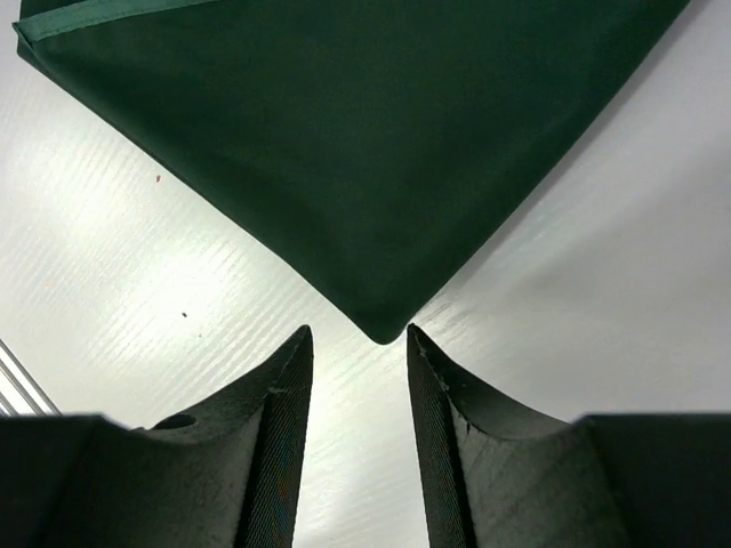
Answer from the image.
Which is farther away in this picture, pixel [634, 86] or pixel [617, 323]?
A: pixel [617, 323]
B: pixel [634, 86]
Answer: A
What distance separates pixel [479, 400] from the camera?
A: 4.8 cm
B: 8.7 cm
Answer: B
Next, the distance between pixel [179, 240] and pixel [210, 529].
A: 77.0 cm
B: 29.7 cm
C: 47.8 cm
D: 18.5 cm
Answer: D
